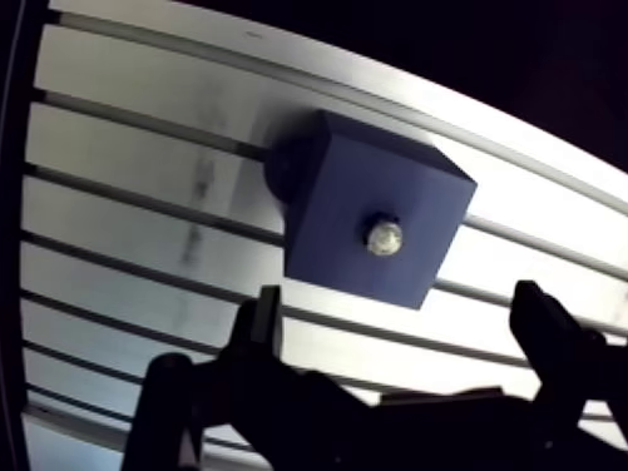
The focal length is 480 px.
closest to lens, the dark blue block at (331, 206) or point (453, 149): The dark blue block at (331, 206)
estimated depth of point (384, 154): 8.3 inches
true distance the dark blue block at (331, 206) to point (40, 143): 7.6 inches
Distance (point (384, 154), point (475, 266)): 5.7 inches
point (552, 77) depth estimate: 10.5 inches
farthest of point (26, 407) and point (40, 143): Point (26, 407)
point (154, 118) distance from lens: 10.8 inches
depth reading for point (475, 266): 12.6 inches
